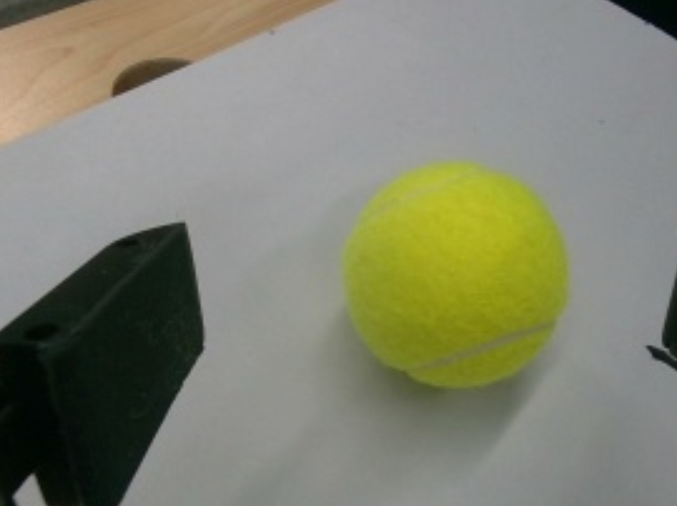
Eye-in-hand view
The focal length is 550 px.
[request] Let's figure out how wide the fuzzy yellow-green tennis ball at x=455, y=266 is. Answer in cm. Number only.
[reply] 6.0
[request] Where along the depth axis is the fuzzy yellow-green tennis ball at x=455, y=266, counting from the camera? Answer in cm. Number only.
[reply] 13.4
